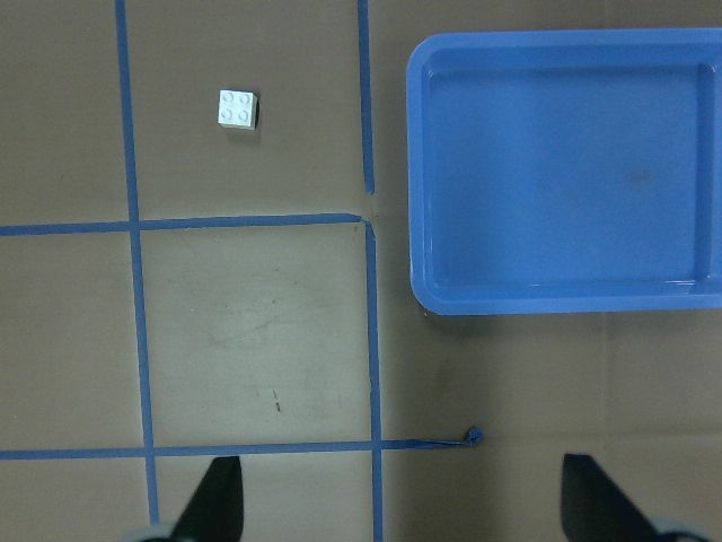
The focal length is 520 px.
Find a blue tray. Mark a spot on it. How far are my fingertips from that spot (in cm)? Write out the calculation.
Where the fingertips would meet: at (404, 460), depth ≈ 16.0 cm
Blue tray: at (565, 191), depth ≈ 52.6 cm
Forward = object depth − fingertip depth = 52.6 − 16.0 = 36.6 cm
Right of the fingertips ≈ 19.0 cm
Down from the fingertips ≈ -13.8 cm
Distance = √(forward² + right² + down²) = √(36.6² + 19.0² + (-13.8)²) = 43.5 cm
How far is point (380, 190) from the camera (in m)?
0.530
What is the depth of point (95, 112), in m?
0.526
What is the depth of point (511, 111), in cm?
52.1
